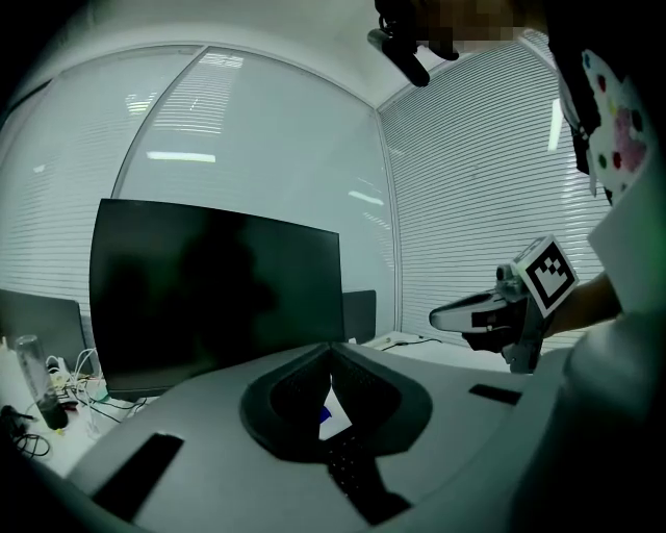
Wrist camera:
1. Please tell me the depth of the surface at x=394, y=146 as seen from the camera.
(A) 65.6 centimetres
(B) 92.5 centimetres
(C) 184.3 centimetres
(D) 130.6 centimetres
(B)
2. From the viewpoint of this shot, is the surface at x=286, y=192 under 100 centimetres away?
(A) Yes
(B) No
(A)
3. What's the camera's distance to the surface at x=362, y=195?
(A) 79.5 centimetres
(B) 53.6 centimetres
(A)
4. Along the viewing direction, how far away is the surface at x=408, y=161?
(A) 84.6 centimetres
(B) 134.7 centimetres
(A)
5. Work out how far the surface at x=399, y=222 is from the surface at x=429, y=202.
(A) 11.8 centimetres
(B) 22.0 centimetres
(B)
6. What is the depth value of the surface at x=429, y=202?
(A) 19.5 centimetres
(B) 10.0 centimetres
(C) 75.1 centimetres
(D) 38.3 centimetres
(C)
